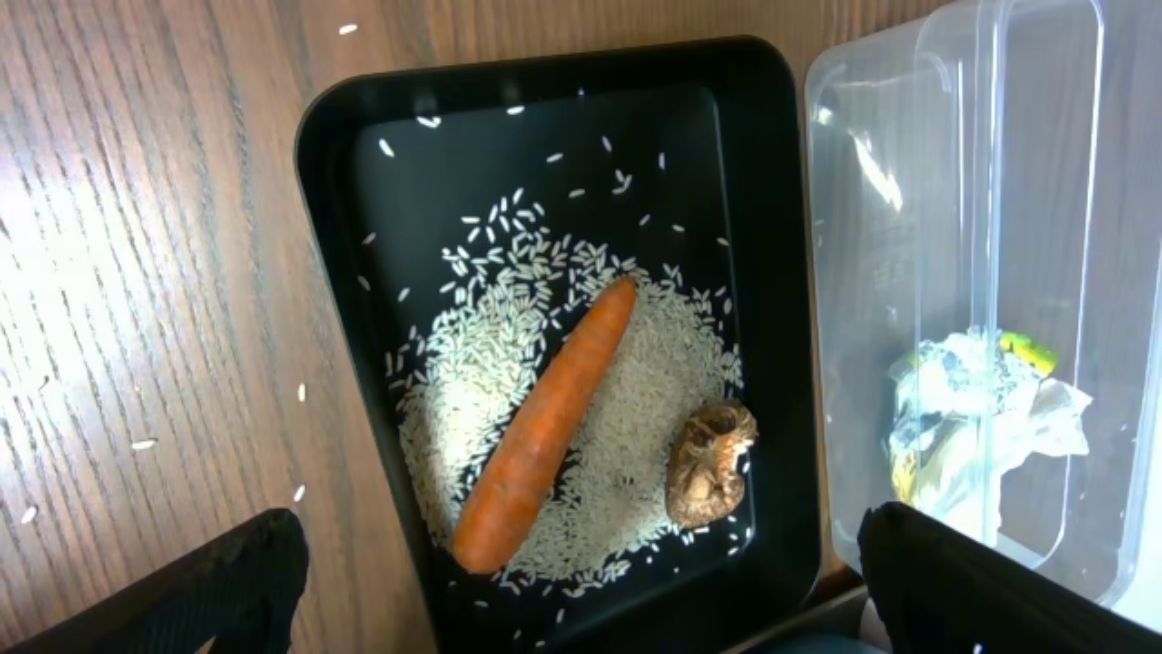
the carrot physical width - 23mm
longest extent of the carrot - 132mm
